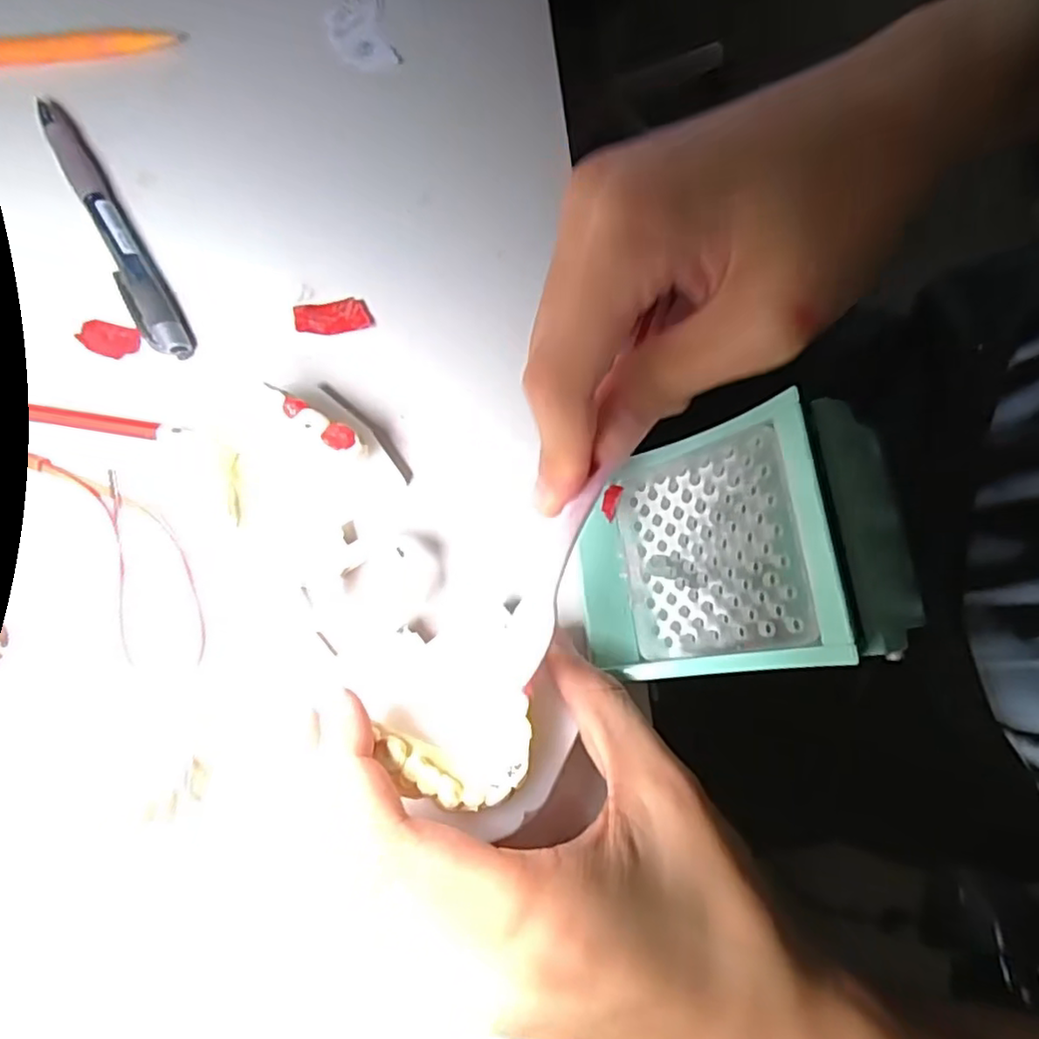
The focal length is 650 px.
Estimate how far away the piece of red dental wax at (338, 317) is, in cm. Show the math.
Edges: (294, 325), (371, 313)
Actual span parallel to the image plane ≈ 3.1 cm
Span in pixels = √((371 − 294)² + (325 − 313)²) = 78 px
Depth = focal length × actual span / span in pixels = 650 × 3.1 / 78 = 25.8 cm
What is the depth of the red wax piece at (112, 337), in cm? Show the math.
Edges: (75, 334), (139, 350)
Actual span parallel to the image plane ≈ 2.6 cm
Span in pixels = √((139 − 75)² + (350 − 334)²) = 66 px
Depth = focal length × actual span / span in pixels = 650 × 2.6 / 66 = 25.6 cm
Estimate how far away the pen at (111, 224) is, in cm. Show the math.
Edges: (40, 97), (183, 360)
Actual span parallel to the image plane ≈ 12.2 cm
Span in pixels = √((183 − 40)² + (360 − 97)²) = 299 px
Depth = focal length × actual span / span in pixels = 650 × 12.2 / 299 = 26.5 cm
